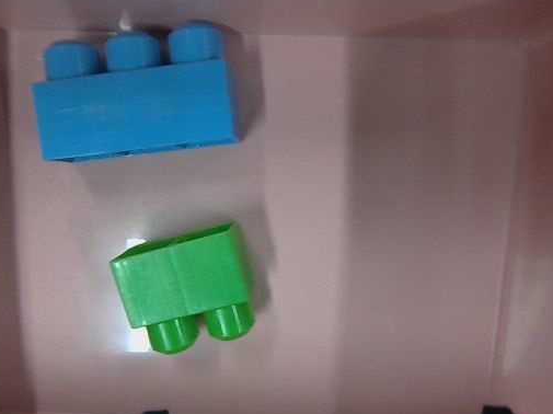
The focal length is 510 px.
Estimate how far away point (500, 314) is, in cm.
28.5
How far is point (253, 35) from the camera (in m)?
0.268
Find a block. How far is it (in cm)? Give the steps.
Position in the image: (147, 105)
Endpoints: (35, 108), (229, 81)
Span in pixels = √((229 − 35)² + (108 − 81)²) = 196 px
Actual span ≈ 9.6 cm
Distance from the camera = focal length × actual span / span in pixels = 510 × 9.6 / 196 = 25.0 cm
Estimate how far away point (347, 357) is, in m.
0.294
